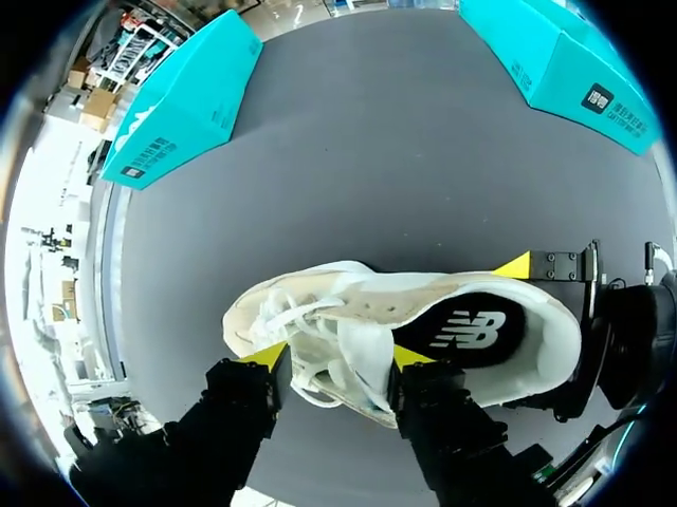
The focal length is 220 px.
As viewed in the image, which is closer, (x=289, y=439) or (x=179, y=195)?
(x=289, y=439)

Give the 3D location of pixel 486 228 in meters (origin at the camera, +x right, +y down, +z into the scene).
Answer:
(0.139, -0.028, 0.175)

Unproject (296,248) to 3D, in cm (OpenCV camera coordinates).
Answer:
(-4.2, -1.1, 23.2)

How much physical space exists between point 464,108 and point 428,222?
0.153 metres

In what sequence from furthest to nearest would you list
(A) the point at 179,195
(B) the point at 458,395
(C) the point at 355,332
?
1. (A) the point at 179,195
2. (C) the point at 355,332
3. (B) the point at 458,395

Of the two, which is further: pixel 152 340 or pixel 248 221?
pixel 152 340

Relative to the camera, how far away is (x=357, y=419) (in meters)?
0.199

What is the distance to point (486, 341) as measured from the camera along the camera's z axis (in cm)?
13.5

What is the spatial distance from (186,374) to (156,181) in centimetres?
41.6

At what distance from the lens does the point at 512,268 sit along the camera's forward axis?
0.424 feet

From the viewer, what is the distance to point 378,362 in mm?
94

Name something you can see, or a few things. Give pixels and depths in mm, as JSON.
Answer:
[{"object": "tongue", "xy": [355, 353], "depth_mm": 98}]

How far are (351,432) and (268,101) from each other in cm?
46.1

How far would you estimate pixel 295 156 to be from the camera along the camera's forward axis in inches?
9.53

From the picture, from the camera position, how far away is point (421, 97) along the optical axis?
0.198m

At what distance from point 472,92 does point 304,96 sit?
0.224m

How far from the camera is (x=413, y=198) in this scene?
0.198 meters

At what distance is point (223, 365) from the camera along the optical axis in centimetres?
8.0
